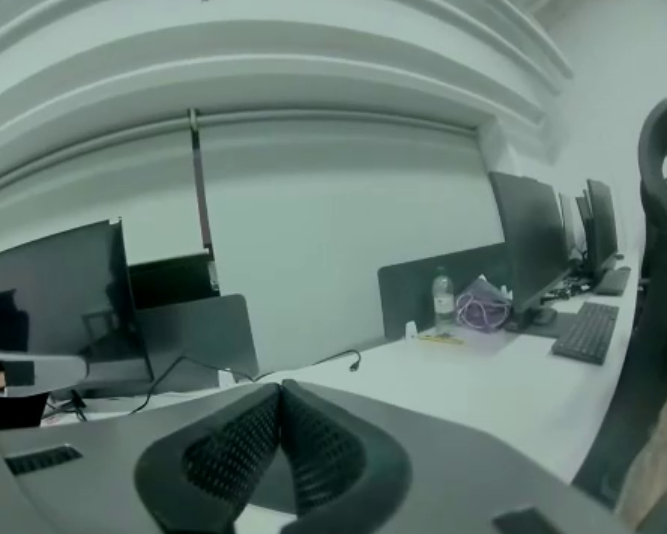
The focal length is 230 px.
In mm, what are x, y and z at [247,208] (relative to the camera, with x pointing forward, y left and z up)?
(883, 349, 246)

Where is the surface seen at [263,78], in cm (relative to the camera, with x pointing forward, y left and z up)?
(75.4, 24.5, 77.4)

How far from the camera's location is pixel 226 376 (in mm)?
545

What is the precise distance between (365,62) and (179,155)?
102.2 cm

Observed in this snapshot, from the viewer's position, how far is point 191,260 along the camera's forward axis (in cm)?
77.8

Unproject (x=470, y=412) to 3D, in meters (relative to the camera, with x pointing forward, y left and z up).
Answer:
(0.374, -0.270, -0.265)

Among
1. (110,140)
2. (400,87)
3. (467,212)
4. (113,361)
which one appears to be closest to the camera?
(113,361)

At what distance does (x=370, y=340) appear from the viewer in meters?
1.05

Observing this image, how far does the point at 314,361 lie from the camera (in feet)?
3.11

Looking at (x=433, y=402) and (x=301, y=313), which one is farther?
(x=301, y=313)

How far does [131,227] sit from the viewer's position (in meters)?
0.69

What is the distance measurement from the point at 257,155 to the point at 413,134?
94.8 centimetres

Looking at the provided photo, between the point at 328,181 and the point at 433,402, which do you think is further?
the point at 328,181

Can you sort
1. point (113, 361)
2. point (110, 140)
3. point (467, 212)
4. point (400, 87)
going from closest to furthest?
1. point (113, 361)
2. point (110, 140)
3. point (400, 87)
4. point (467, 212)

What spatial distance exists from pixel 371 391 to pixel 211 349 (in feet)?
1.38

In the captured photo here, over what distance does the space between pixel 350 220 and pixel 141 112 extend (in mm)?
1049

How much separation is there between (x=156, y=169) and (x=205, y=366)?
83.0 centimetres

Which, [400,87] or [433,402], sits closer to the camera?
[433,402]

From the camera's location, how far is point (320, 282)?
0.98m

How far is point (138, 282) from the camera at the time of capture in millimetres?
692

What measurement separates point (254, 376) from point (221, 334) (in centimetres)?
15.5

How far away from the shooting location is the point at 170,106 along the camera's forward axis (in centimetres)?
68.5

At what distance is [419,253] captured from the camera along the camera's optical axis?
1.20m
